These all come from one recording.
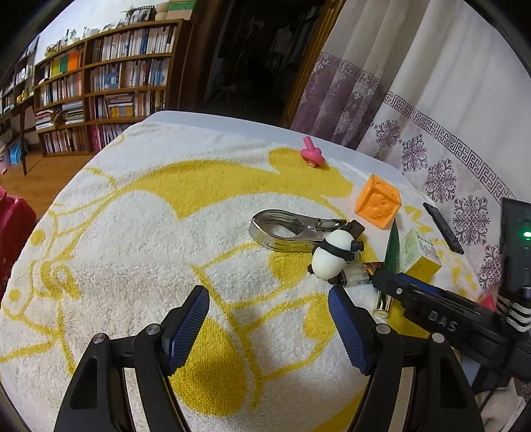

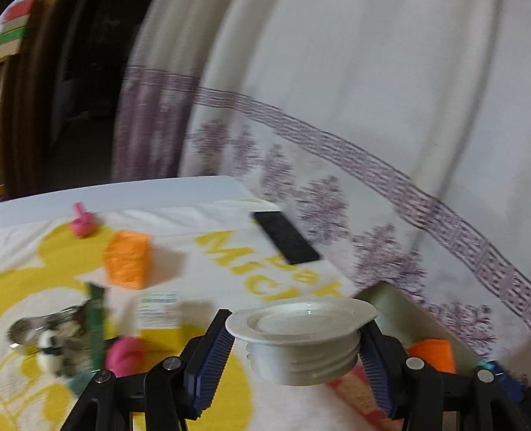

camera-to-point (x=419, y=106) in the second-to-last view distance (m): 0.44
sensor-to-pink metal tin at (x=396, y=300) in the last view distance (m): 0.34
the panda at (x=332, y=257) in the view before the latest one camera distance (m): 0.17
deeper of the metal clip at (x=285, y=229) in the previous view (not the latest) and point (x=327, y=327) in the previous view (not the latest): metal clip at (x=285, y=229) in the previous view (not the latest)
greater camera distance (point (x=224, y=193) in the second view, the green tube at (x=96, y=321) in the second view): point (x=224, y=193) in the second view
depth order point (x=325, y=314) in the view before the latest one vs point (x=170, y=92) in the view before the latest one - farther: point (x=170, y=92) in the view before the latest one
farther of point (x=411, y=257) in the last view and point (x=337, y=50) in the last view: point (x=337, y=50) in the last view
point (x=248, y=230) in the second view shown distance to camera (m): 0.48
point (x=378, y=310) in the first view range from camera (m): 0.16
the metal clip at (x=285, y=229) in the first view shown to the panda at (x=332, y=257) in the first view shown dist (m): 0.06
